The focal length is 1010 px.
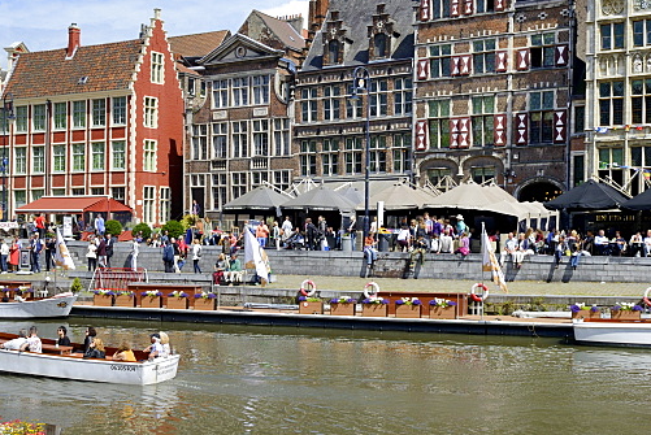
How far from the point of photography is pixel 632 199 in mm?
37878

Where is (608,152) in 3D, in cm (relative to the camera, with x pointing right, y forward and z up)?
(1288, 4719, 301)

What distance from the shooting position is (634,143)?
46452 mm

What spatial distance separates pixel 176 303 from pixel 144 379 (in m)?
13.7

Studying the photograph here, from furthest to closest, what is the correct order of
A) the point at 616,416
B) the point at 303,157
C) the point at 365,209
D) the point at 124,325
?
the point at 303,157 → the point at 365,209 → the point at 124,325 → the point at 616,416

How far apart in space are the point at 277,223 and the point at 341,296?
13.3 meters

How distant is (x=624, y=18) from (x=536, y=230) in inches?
494

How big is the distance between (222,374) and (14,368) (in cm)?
499

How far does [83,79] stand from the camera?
66054 millimetres

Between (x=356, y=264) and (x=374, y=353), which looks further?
(x=356, y=264)

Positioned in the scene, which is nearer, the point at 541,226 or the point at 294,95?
the point at 541,226

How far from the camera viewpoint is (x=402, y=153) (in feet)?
178

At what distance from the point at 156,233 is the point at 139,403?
29458 mm

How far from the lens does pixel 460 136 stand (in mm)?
51805

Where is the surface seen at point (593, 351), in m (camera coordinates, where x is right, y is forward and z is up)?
(7.33, 28.83, -3.65)

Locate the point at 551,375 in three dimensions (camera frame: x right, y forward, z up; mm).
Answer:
(5375, 25020, -3763)

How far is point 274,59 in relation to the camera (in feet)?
191

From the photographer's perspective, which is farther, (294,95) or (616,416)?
(294,95)

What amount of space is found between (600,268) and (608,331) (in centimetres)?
785

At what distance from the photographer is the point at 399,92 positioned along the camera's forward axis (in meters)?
54.7

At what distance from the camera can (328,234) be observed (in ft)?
143

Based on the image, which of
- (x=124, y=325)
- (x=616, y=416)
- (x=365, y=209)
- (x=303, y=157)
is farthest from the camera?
(x=303, y=157)

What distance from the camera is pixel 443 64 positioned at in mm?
52506
